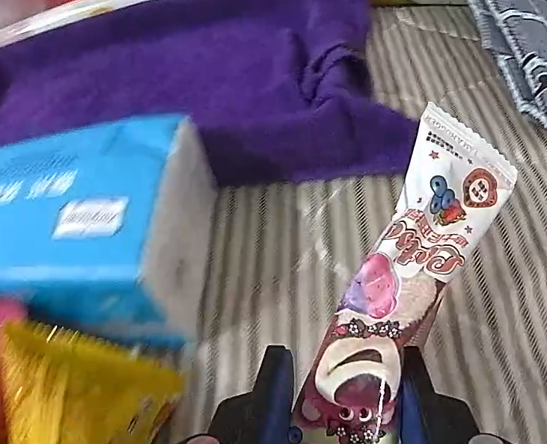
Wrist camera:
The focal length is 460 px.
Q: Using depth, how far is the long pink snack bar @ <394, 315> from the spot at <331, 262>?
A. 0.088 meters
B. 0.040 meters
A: A. 0.088 meters
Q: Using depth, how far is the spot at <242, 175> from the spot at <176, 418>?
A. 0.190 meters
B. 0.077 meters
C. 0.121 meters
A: C. 0.121 meters
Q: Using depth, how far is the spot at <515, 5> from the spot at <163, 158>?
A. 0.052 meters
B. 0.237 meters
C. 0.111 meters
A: B. 0.237 meters
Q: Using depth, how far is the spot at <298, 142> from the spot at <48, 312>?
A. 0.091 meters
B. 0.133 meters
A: B. 0.133 meters
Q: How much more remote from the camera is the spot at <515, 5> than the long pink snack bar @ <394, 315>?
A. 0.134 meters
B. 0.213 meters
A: A. 0.134 meters
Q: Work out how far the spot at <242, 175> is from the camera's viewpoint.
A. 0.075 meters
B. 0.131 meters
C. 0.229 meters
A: C. 0.229 meters
